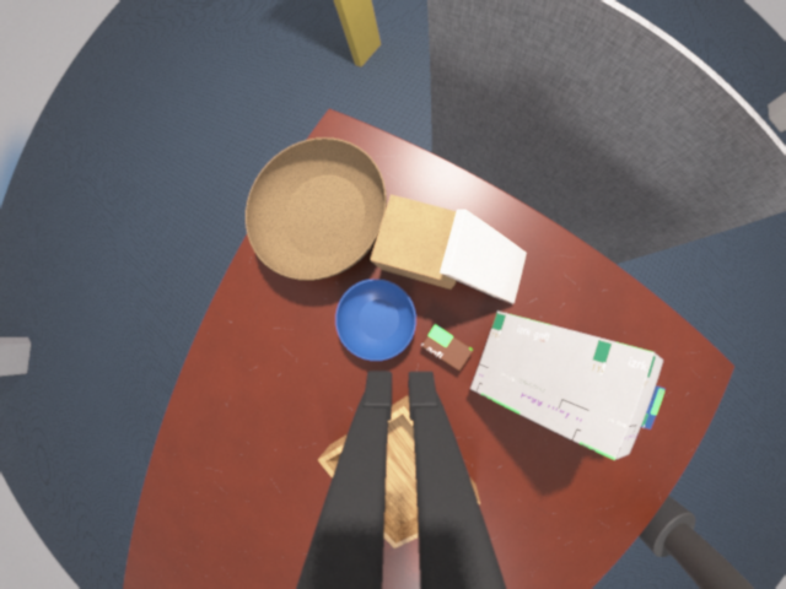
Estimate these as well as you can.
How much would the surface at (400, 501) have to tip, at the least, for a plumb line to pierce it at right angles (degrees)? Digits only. 0
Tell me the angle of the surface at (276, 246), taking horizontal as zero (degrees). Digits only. 42
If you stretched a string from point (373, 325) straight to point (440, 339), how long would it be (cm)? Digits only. 8.0
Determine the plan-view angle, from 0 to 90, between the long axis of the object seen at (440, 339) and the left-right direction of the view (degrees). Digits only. 33
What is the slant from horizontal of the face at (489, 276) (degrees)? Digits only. 46
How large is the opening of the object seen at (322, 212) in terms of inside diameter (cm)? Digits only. 16.8
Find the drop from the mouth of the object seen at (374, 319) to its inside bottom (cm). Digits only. 2.8
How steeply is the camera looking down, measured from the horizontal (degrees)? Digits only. 83
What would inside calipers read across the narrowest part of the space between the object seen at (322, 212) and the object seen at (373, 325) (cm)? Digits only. 2.0
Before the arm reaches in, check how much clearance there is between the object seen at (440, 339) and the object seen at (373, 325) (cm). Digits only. 1.5
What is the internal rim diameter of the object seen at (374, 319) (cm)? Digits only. 8.6
